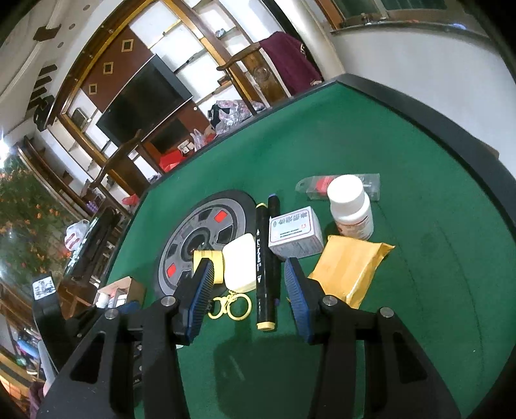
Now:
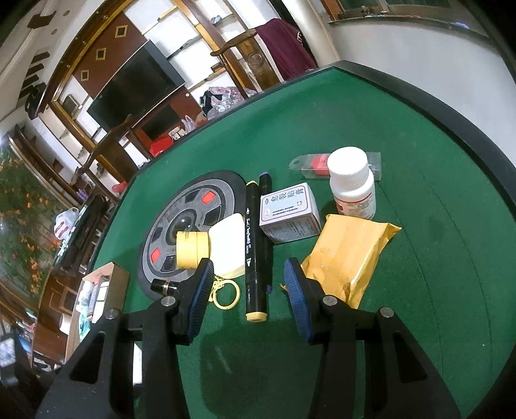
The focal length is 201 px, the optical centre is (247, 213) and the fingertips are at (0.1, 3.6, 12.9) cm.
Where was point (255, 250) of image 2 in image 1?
[265, 267]
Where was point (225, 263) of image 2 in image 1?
[238, 278]
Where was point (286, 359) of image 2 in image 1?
[292, 365]
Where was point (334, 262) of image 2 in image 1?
[333, 278]
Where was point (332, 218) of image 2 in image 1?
[332, 238]
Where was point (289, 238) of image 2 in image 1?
[295, 256]
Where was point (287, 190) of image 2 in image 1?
[293, 213]
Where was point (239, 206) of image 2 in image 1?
[250, 226]
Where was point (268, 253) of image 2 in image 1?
[277, 269]
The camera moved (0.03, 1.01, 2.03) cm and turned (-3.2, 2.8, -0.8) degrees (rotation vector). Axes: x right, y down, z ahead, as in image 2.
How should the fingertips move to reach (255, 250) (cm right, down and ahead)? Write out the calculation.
Match in image 1: (265, 267)
Lens distortion: small
Without the rotation = (265, 267) rotated by (3.2, -2.8, 0.8) degrees = (254, 255)
Shift in y = 255 - 250 = 5 px, too small to triangulate
Depth by eye ≈ 16.0 cm
Right of the camera = (x - centre x) × depth / focal length = (255 - 247) × 16.0 / 201 = 0.6 cm
Down from the camera = (y - centre y) × depth / focal length = (250 - 213) × 16.0 / 201 = 2.9 cm
Offset = (right, down, depth) - fingertips = (0.6, 2.9, 16.0) - (0.1, 3.6, 12.9) = (0.5, -0.7, 3.1) cm
Would the fingertips close on that exact spot? no
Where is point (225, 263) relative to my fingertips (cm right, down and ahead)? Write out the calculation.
Match in image 1: (238, 278)
Lens distortion: small
Without the rotation = (238, 278) rotated by (3.2, -2.8, 0.8) degrees = (228, 266)
Shift in x = 228 - 225 = 3 px, too small to triangulate
Depth by eye ≈ 18.0 cm
Right of the camera ≈ -2.1 cm
Down from the camera ≈ 4.6 cm
Offset = (right, down, depth) - fingertips = (-2.1, 4.6, 18.0) - (0.1, 3.6, 12.9) = (-2.2, 1.0, 5.1) cm
Would the fingertips close on that exact spot? no
